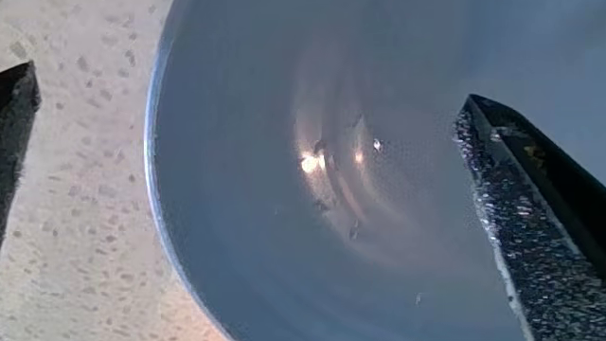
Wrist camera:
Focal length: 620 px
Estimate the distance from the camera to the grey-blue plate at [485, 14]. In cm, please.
14.1 centimetres.
